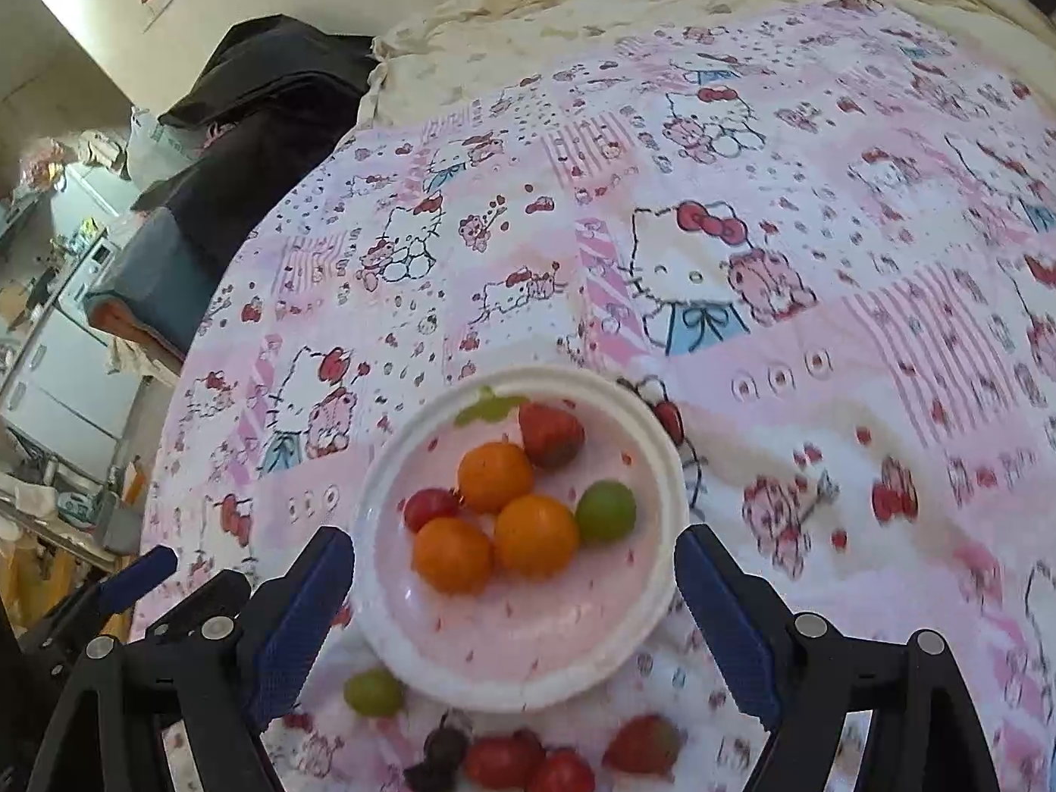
If the arms must not cross, with one working from the image's left and the other from its right, which object goes to the left arm, the red tomato located at (428, 507) or the strawberry located at (644, 744)?
The red tomato
If the strawberry located at (644, 744) and the green grape located at (606, 511) swapped places, would the strawberry located at (644, 744) look bigger to the camera afterward?
No
Suppose the red tomato located at (428, 507) stays put and the strawberry located at (644, 744) is blown away from it. Would the strawberry located at (644, 744) drift to the right in the photo?
Yes
In a depth map where nearer surfaces are rendered brighter, which of the strawberry located at (644, 744) or the red tomato located at (428, 507) would appear darker?
The red tomato
